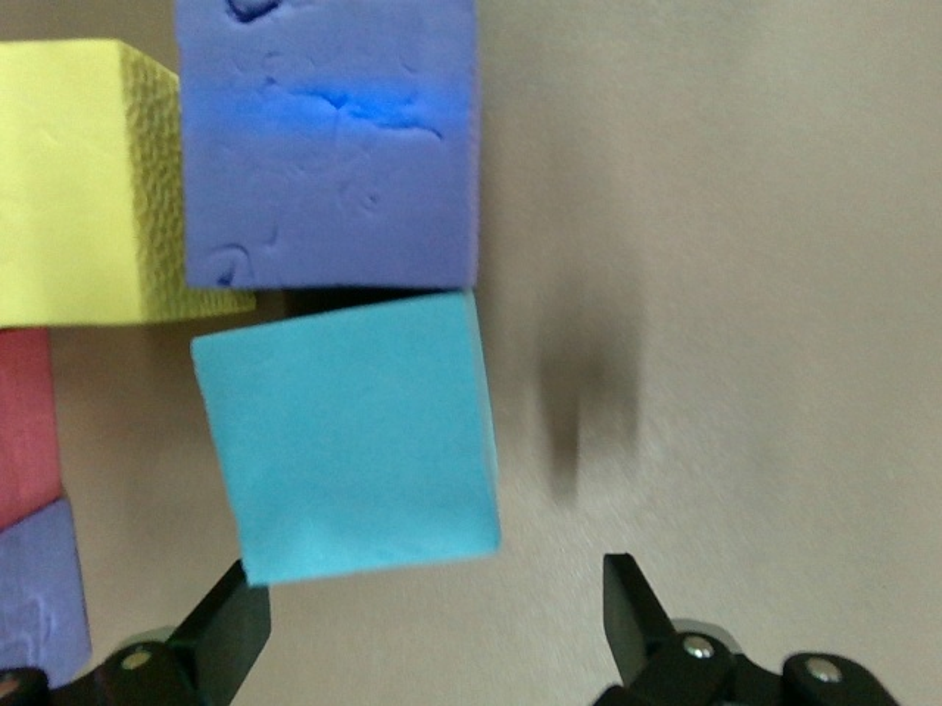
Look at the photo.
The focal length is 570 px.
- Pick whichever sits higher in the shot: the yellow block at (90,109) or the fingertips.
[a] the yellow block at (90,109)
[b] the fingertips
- [a]
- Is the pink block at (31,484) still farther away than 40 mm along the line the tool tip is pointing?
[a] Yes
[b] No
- [b]
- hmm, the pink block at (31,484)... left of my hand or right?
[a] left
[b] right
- [a]
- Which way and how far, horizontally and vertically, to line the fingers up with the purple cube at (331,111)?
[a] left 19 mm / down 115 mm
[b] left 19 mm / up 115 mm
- [b]
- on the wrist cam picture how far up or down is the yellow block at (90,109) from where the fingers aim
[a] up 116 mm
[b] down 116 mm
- [a]
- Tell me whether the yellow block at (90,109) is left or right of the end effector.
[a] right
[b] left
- [b]
